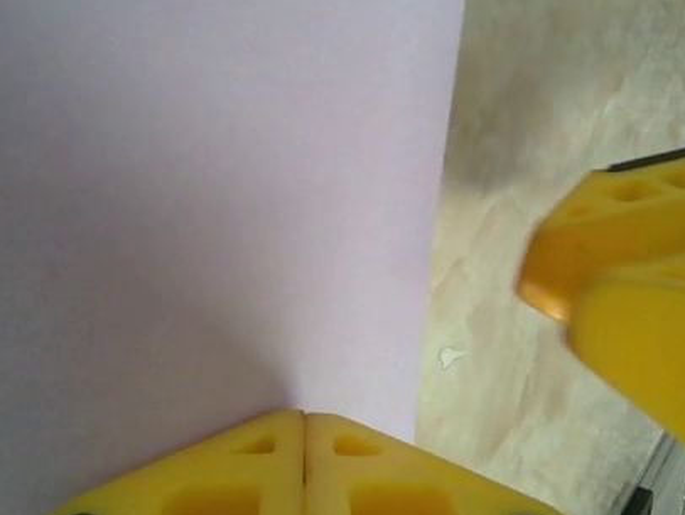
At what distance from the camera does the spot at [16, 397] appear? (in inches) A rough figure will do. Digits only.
4
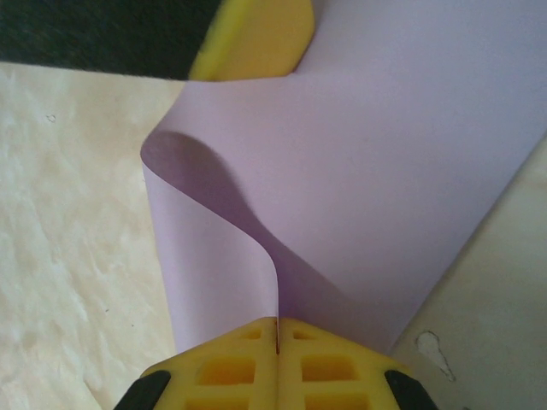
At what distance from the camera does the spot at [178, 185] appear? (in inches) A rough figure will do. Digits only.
5
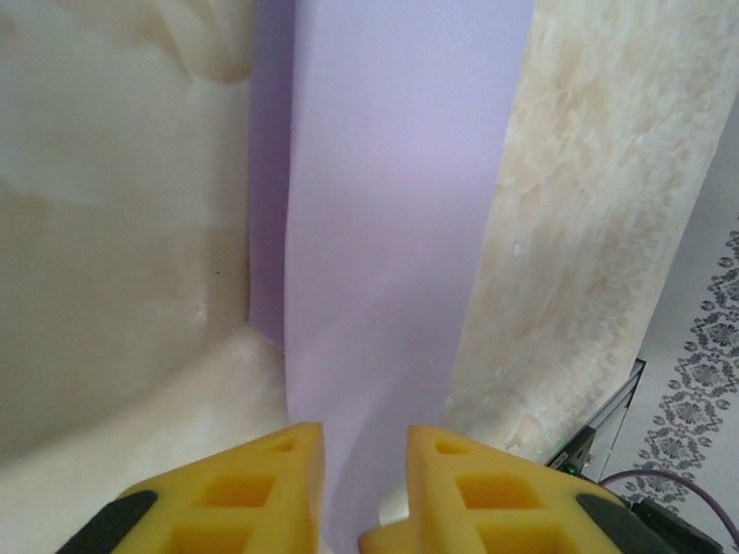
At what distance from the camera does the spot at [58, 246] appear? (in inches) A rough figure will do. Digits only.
3
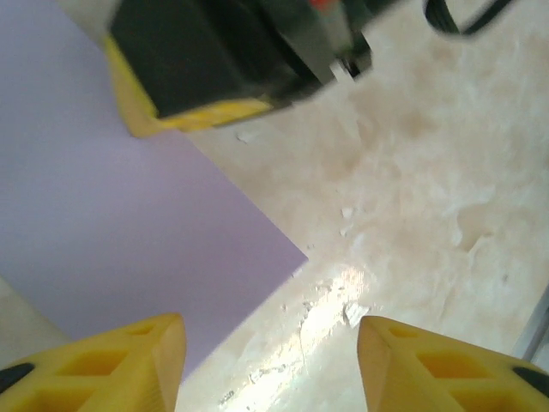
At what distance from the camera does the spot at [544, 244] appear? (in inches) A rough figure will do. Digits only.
10
